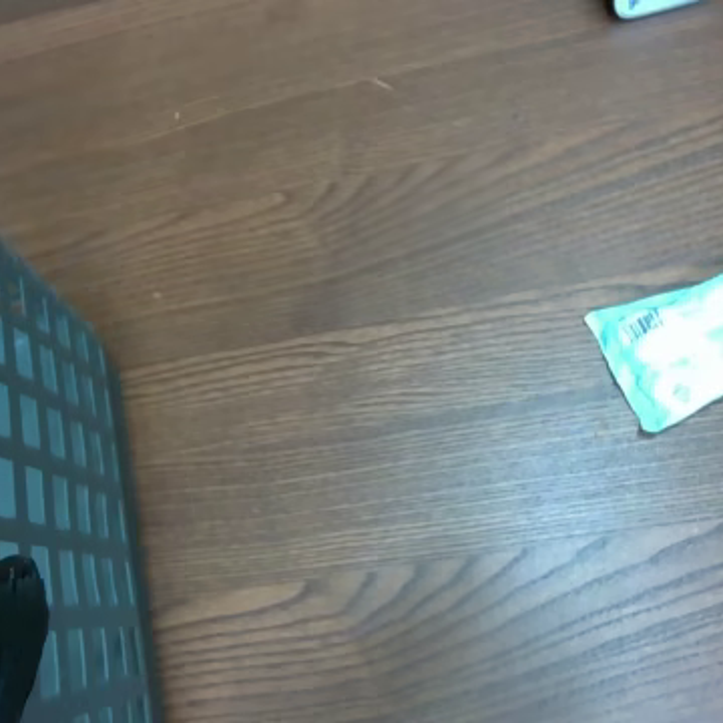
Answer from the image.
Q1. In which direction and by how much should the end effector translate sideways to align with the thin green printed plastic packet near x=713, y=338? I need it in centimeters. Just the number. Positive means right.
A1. +20.8

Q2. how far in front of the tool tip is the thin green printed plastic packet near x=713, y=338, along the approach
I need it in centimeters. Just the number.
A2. 30.0

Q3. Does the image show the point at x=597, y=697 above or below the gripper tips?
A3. below

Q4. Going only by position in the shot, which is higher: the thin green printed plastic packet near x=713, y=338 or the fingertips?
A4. the thin green printed plastic packet near x=713, y=338

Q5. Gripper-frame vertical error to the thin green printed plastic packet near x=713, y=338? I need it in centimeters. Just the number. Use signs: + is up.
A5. -9.2

